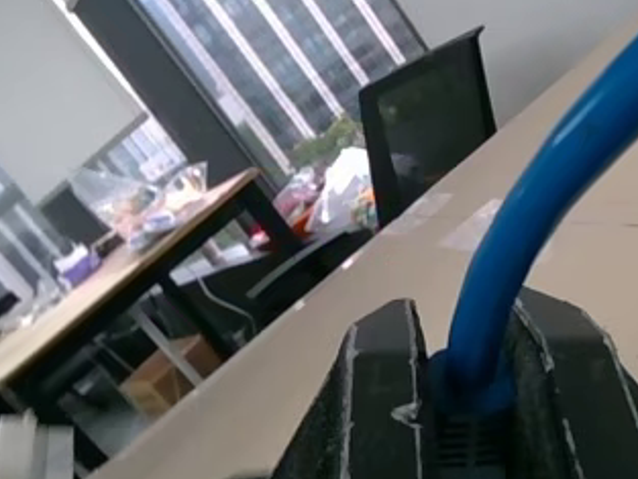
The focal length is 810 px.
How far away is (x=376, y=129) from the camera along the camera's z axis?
1.224 metres

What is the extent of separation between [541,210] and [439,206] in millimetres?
629

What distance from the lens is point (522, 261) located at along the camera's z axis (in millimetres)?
69

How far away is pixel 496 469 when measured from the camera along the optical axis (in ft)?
0.272

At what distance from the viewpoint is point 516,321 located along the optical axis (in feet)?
0.272

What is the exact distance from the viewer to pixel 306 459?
2.77 inches

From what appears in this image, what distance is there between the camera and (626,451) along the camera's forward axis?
6.4 cm

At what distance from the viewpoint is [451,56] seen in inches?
39.71

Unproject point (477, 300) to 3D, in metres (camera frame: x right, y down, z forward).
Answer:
(0.015, 0.006, 0.073)

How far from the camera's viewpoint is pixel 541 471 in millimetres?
66

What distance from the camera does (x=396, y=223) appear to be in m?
0.729

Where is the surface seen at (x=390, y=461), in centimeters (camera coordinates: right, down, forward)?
(0.6, 1.8, 6.5)

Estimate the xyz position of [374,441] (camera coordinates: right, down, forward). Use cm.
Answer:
(0.5, 1.7, 6.6)
